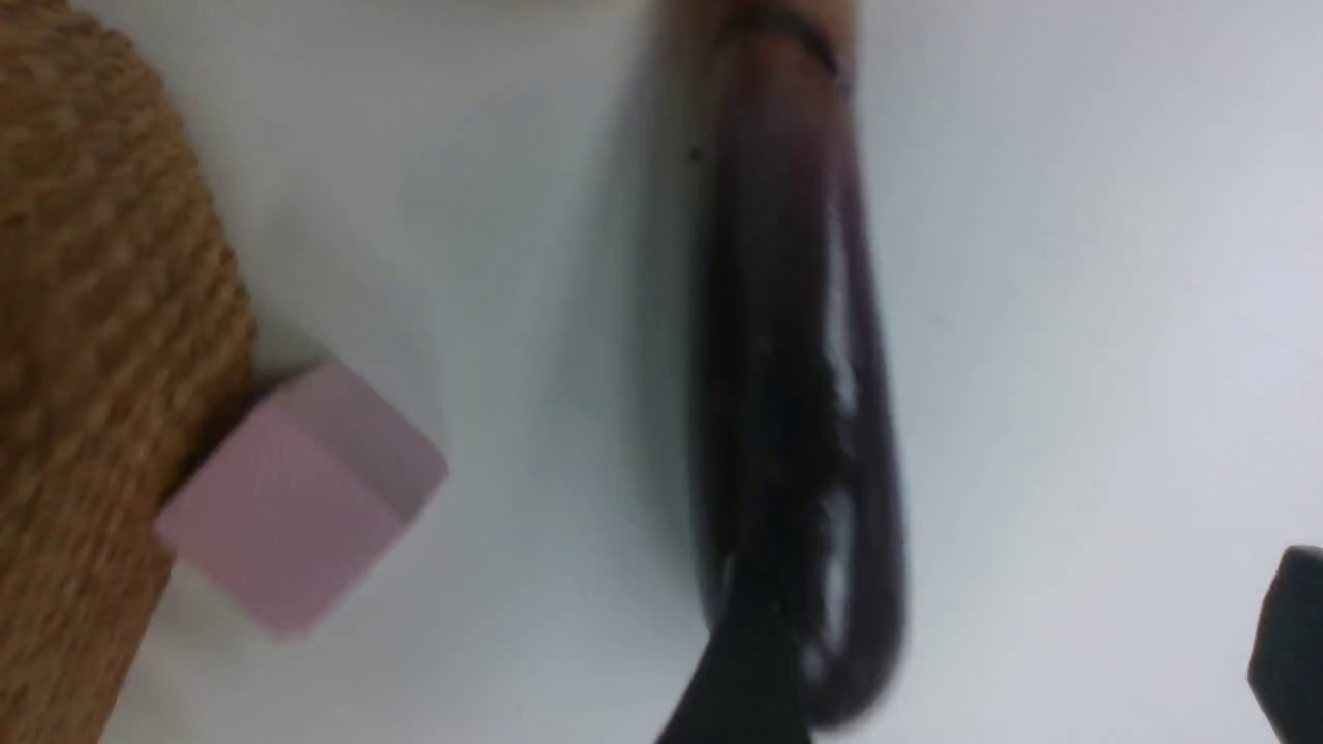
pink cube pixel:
299,497
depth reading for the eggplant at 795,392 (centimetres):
17
